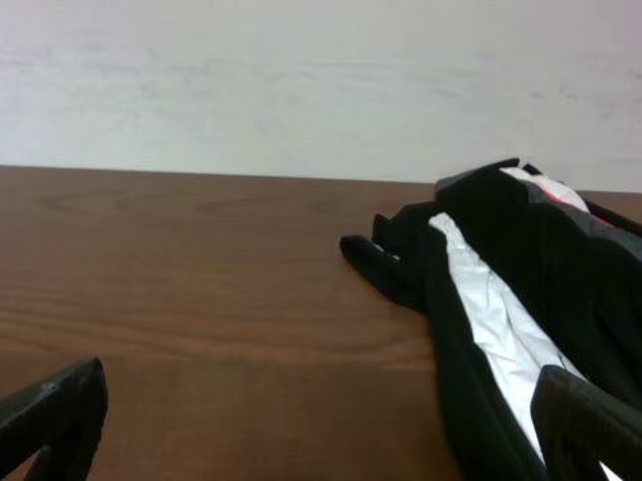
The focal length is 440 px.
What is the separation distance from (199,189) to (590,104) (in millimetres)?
520

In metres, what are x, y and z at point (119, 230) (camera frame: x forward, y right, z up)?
(0.471, -0.219, 0.011)

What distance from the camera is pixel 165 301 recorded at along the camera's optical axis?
0.373m

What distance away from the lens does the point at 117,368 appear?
12.10 inches

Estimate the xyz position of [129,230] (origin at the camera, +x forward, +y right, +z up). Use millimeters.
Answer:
(472, -209, 11)

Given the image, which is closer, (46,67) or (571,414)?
(571,414)

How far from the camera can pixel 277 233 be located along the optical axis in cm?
48.0

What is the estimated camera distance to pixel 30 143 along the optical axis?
0.606 meters

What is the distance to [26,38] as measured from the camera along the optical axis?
21.01 inches

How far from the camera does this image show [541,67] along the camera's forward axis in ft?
1.760

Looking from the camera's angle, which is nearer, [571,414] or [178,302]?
[571,414]

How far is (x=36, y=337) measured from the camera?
0.330m

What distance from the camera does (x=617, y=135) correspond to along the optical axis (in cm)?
57.9

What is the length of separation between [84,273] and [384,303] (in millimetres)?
278

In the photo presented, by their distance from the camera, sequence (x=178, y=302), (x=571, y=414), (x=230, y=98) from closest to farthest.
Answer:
(x=571, y=414) → (x=178, y=302) → (x=230, y=98)

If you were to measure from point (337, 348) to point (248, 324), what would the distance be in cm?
7.6

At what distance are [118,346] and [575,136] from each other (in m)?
0.600
